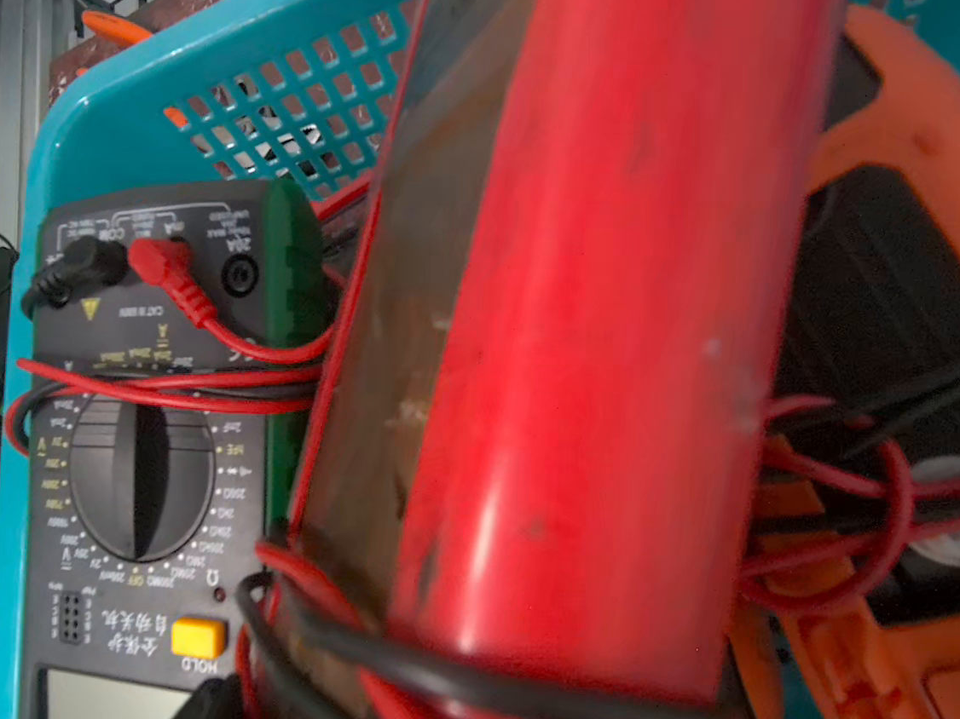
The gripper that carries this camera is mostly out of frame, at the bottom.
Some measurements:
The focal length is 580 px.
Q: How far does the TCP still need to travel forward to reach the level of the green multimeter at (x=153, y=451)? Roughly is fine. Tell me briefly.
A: 0.06 m more.
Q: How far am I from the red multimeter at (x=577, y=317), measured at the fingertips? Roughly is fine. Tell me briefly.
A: 0.07 m in a straight line.
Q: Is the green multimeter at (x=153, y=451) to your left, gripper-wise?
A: Yep
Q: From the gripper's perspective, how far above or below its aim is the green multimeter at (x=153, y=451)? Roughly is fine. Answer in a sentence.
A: Jog 0.01 m up.
